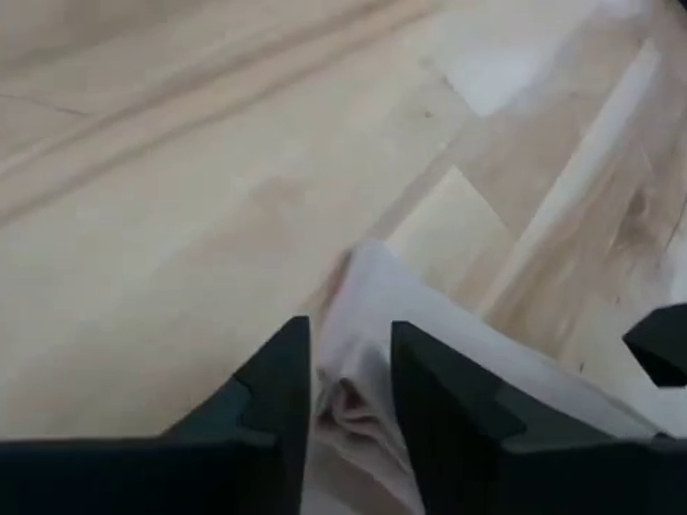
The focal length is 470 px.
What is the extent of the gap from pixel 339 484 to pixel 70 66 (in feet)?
0.476

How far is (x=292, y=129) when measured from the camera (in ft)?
0.535

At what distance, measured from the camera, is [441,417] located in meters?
0.074

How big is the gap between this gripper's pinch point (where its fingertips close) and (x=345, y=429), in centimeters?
4.2

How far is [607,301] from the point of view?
0.227 metres

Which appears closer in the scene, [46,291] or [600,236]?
[46,291]

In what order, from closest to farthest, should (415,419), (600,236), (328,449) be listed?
(415,419) → (328,449) → (600,236)

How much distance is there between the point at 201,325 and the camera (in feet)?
0.416

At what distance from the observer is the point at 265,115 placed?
159 mm

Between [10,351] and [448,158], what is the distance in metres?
0.170

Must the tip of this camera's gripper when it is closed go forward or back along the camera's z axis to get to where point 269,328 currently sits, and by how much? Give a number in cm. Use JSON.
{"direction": "forward", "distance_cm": 2.8}

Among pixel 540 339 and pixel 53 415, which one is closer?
pixel 53 415

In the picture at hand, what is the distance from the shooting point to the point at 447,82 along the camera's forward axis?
217mm

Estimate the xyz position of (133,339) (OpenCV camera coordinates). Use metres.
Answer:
(-0.055, 0.022, 0.117)

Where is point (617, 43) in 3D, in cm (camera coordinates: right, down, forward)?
(18.1, -14.2, 32.0)

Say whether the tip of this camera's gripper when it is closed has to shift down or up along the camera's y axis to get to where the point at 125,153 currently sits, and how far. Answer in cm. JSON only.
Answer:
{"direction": "up", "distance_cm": 4.9}

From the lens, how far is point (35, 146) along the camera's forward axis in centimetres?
11.8

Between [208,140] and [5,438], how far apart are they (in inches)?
3.84

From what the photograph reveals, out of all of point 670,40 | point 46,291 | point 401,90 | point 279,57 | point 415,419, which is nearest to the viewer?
point 415,419

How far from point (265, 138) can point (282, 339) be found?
8.8 cm

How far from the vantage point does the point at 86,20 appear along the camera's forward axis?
0.445ft

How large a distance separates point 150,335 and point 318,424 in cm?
5.5

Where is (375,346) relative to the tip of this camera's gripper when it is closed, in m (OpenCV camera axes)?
(0.009, 0.010, 0.040)

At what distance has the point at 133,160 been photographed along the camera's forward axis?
0.131 metres

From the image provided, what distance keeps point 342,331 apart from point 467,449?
8.4 centimetres

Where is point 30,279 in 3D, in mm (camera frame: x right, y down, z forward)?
(-78, 6, 108)

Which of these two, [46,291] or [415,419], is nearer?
[415,419]
